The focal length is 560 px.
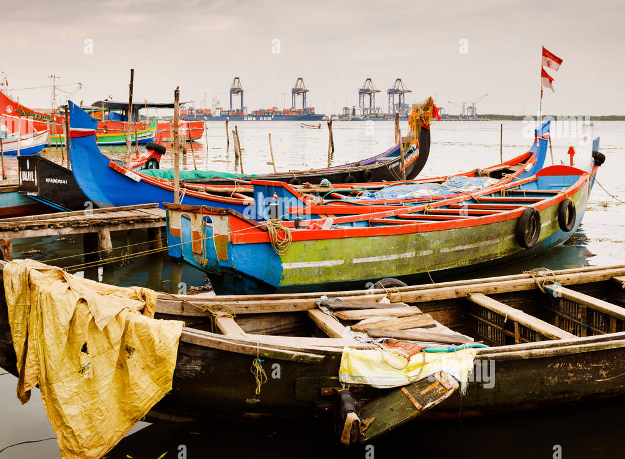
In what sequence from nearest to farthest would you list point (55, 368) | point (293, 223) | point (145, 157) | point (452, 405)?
point (55, 368) → point (452, 405) → point (293, 223) → point (145, 157)

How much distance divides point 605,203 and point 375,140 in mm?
53649

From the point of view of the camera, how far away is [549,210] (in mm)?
11500

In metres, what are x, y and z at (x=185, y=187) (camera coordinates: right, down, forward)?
(-2.92, -0.96, 12.63)

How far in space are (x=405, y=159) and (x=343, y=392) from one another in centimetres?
1394

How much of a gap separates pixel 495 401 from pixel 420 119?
44.4 feet

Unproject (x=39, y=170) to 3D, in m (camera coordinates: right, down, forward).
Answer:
(-6.20, -1.35, 12.29)

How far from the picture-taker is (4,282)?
12.9 ft

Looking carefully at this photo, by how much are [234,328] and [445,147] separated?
54.3 meters

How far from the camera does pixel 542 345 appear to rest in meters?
4.85

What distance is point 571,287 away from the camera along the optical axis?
6758mm

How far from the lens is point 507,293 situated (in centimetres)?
653

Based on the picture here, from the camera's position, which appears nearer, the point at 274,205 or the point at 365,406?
the point at 365,406

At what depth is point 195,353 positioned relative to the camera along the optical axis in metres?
4.25

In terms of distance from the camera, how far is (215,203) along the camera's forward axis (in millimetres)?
11219

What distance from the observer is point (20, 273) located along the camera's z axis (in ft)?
12.9

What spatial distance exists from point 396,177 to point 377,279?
9003mm

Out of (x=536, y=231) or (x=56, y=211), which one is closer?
(x=536, y=231)

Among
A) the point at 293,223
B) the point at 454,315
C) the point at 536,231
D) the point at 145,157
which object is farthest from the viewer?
the point at 145,157

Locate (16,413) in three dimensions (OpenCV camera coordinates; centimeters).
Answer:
(-288, 179, 522)

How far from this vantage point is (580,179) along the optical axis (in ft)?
43.2

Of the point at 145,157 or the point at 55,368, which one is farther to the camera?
the point at 145,157

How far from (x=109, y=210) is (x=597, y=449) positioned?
10.1 m
